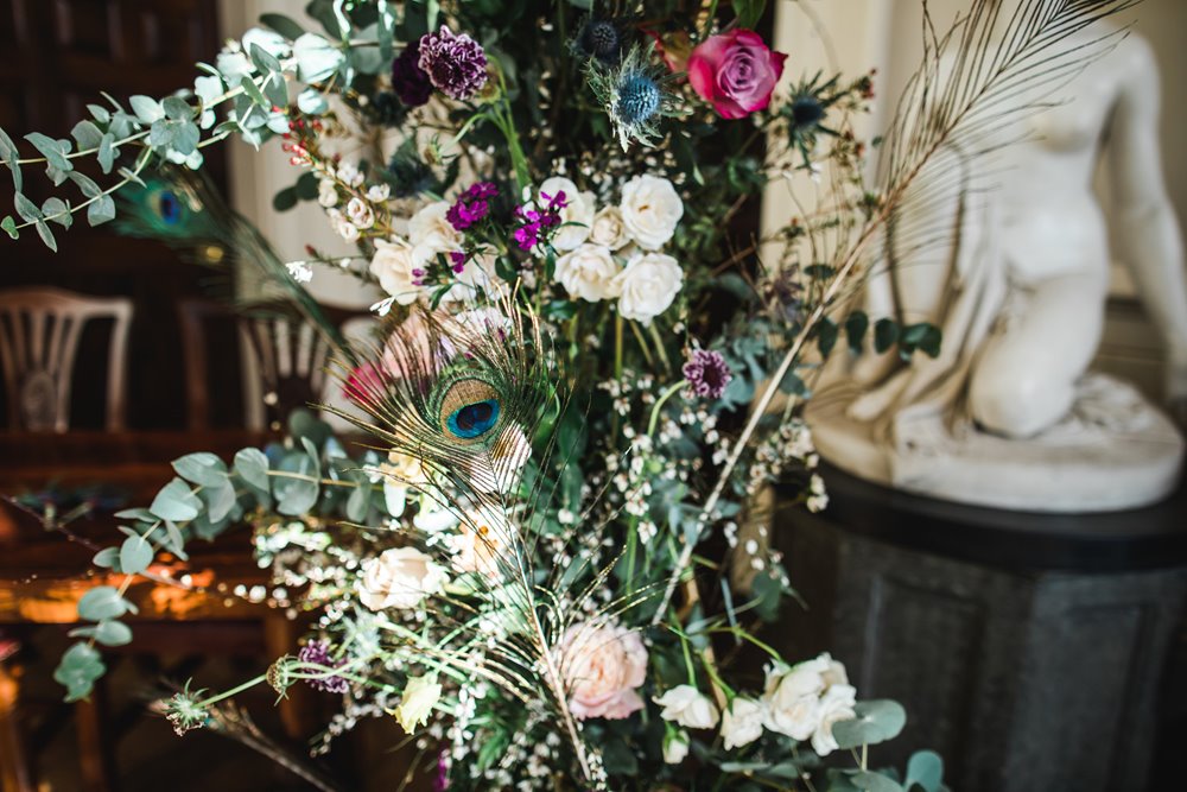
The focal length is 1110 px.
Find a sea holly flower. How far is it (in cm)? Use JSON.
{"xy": [634, 95], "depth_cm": 64.3}
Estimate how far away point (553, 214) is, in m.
0.68
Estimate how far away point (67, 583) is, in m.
1.01
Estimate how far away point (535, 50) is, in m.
0.81
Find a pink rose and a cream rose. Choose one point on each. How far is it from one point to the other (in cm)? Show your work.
Pink rose: pixel (735, 73), depth ~ 67.8 cm
Cream rose: pixel (603, 670), depth ~ 71.0 cm
Difference across the image ~ 38.1 cm
Depth difference = 71.0 - 67.8 = 3.2 cm
Distance = sqrt(difference across the image**2 + depth difference**2) = sqrt(38.1**2 + 3.2**2) = 38.2 cm
